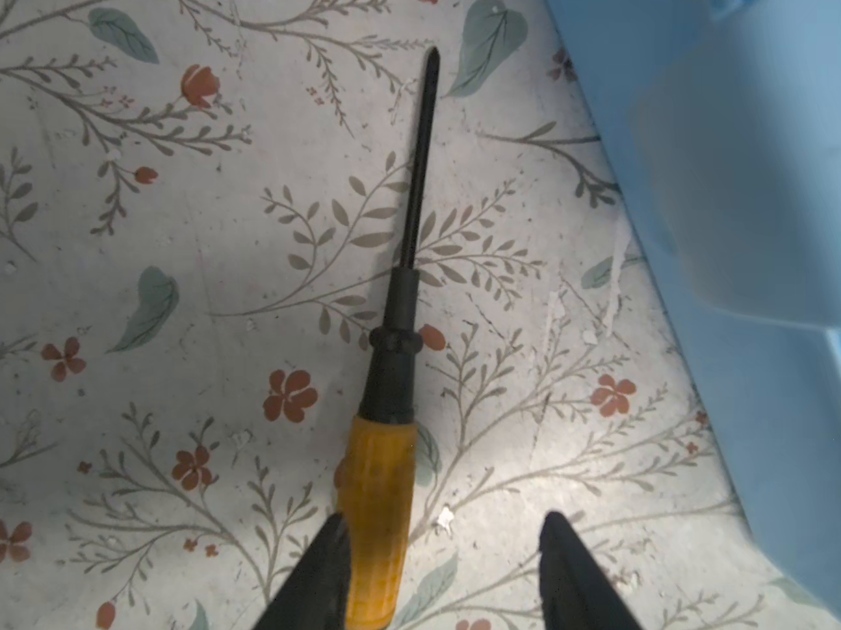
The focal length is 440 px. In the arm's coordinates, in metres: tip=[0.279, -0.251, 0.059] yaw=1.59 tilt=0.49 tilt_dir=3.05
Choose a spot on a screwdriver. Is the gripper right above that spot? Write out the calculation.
Screwdriver: at (379, 462)
Where the gripper would land: (430, 461)
Gap right in the image ≈ -0.015 m
Gap up in the image ≈ 0.006 m
Image right, in the arm's axes = (cos(yaw), sin(yaw)) = (cos(1.59), sin(1.59)) = (-0.019, 1.000)
Image up, in the arm's axes = (-sin(yaw), cos(yaw)) = (-1.000, -0.019)
Move = gap right · image right + gap up · image up = -0.015 · (-0.019, 1.000) + 0.006 · (-1.000, -0.019) = (-0.006, -0.015) m
Goal = tip + move = (0.279, -0.251) + (-0.006, -0.015) = (0.273, -0.266) m
Distance to move = √((-0.006)² + (-0.015)²) = 0.016 m
Lined up (within 0.02 m)? 0.016 < 0.02, so yes
